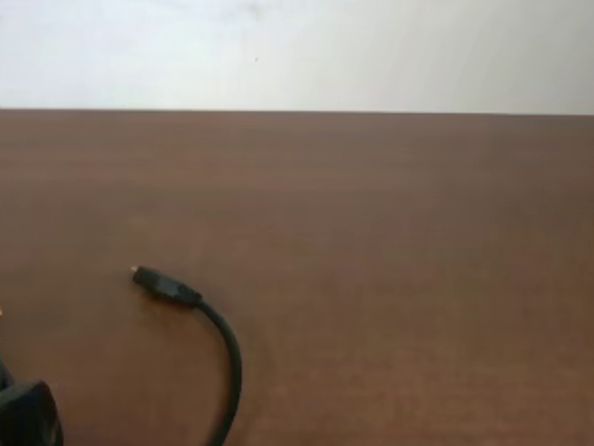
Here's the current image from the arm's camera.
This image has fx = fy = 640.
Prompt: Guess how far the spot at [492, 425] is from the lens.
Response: 30.0 cm.

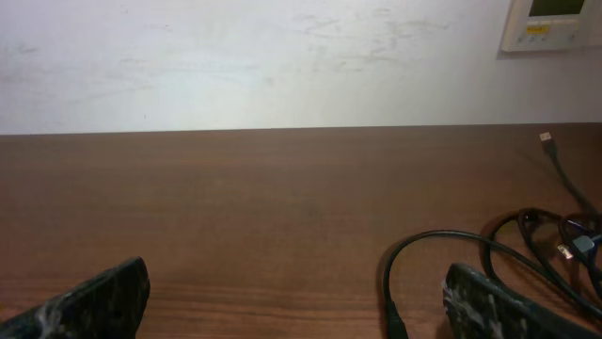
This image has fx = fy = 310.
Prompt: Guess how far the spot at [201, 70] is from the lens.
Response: 57.7 cm.

